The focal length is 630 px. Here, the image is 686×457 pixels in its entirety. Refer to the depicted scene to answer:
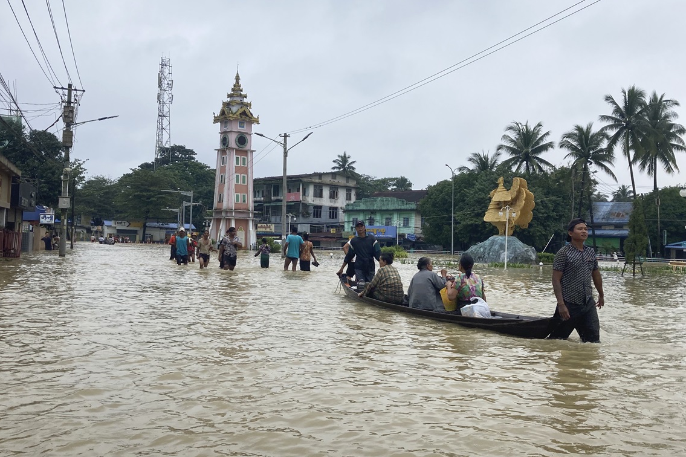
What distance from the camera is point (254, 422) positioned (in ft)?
16.9

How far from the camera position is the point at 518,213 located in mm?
38733

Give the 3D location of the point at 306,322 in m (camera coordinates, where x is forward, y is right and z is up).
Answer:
(10.97, -0.64, -1.64)

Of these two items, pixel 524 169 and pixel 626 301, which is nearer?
pixel 626 301

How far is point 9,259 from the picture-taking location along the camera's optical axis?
29291 mm

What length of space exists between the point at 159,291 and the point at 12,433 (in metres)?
11.3

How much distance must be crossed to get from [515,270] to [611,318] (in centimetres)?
2176

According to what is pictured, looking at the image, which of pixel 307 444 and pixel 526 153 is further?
pixel 526 153

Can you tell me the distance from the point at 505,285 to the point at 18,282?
15.5 metres

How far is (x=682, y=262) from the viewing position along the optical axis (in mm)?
45947

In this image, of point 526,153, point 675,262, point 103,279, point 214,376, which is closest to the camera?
point 214,376

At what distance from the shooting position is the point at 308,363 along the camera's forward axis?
7.49 metres

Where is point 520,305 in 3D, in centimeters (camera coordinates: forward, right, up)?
(1518, 431, -188)

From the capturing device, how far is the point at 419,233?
246 feet

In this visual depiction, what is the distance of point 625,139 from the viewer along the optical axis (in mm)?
46102

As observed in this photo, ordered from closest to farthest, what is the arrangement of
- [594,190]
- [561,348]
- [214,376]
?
[214,376] < [561,348] < [594,190]

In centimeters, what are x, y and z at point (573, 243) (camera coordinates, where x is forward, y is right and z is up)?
(818, 303, -19)

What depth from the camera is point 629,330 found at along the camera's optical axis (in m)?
10.9

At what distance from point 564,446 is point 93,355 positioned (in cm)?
547

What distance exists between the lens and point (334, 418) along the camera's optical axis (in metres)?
5.28

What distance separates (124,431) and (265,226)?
7525 centimetres

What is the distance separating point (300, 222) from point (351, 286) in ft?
212
